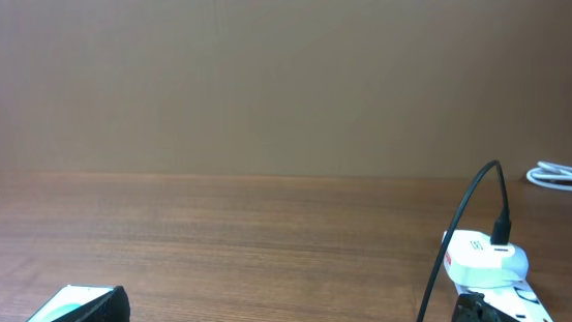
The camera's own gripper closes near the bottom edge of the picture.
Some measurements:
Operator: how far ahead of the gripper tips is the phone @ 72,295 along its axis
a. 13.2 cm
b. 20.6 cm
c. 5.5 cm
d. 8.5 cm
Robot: b.
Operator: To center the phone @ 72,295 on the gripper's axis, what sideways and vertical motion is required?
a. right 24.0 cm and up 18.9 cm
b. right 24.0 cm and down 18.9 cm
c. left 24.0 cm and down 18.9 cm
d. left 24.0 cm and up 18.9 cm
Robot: c.
